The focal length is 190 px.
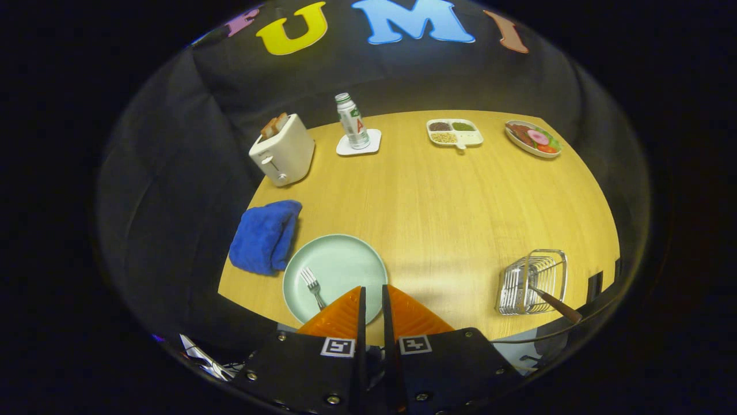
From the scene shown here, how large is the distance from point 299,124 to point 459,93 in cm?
59.3

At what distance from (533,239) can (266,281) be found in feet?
1.86

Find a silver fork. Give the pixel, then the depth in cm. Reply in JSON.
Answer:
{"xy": [311, 282], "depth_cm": 32.3}

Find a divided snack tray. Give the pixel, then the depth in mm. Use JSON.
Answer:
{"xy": [455, 133], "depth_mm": 474}

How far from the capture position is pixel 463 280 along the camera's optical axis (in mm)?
266

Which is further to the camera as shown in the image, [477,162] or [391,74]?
[391,74]

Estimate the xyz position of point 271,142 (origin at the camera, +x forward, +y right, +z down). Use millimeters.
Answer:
(406, -263, -216)

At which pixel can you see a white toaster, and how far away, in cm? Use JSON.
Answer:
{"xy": [284, 151], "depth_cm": 43.1}

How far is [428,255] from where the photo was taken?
12.35 inches

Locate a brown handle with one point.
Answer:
[557, 306]

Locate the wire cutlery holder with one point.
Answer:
(533, 281)

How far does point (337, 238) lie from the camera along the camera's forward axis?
353mm

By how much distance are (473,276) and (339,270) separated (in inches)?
9.32

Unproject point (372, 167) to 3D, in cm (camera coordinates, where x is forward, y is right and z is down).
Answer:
(49.7, 0.0, -14.8)

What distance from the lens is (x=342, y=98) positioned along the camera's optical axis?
0.41 meters

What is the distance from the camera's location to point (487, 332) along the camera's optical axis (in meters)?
0.19

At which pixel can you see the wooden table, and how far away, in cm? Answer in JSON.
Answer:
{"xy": [449, 201], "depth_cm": 37.2}

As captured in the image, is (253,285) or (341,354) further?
(253,285)

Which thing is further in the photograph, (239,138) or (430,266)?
(239,138)

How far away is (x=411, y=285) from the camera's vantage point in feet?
0.94

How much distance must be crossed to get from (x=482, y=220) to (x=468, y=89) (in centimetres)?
59.3

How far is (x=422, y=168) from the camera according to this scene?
0.45 m

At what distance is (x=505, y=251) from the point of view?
27.3 centimetres
